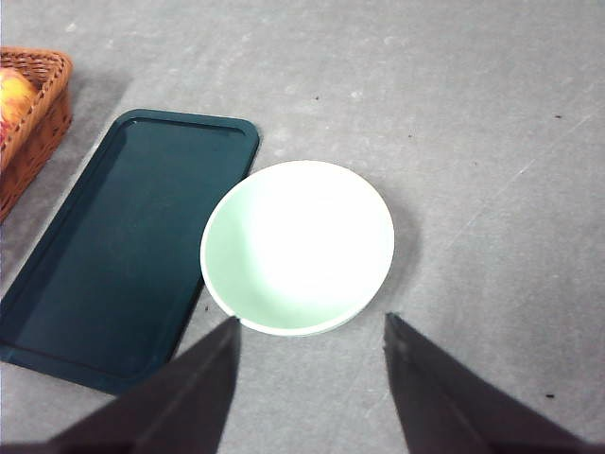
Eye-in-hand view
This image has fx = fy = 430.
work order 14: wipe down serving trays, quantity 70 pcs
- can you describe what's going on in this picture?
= a pale green bowl and a dark tray sit on a speckled grey surface, with part of a brown woven basket showing at the left edge. two dark gripper fingers reach in from the bottom.
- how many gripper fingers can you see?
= two of them
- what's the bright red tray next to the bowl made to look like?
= the tray isn't bright red, it's a very dark, almost black green.
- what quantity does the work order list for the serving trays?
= 70 pcs
- For point (x=72, y=348) and point (x=523, y=83), whose distance to the camera is larger?
= point (x=523, y=83)
